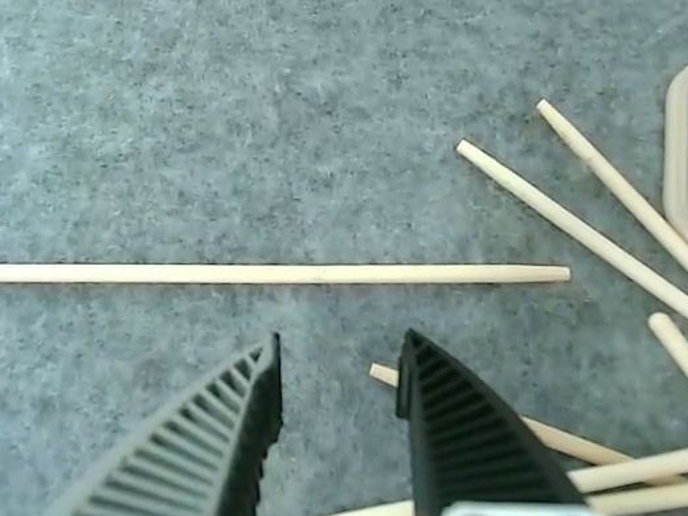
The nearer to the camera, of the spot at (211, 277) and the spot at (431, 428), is the spot at (431, 428).
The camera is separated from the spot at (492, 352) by seventeen centimetres.
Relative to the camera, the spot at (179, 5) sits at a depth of twenty centimetres.
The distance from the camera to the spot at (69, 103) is nineteen centimetres.
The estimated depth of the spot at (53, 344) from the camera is seventeen centimetres.
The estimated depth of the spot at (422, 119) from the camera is nineteen centimetres.
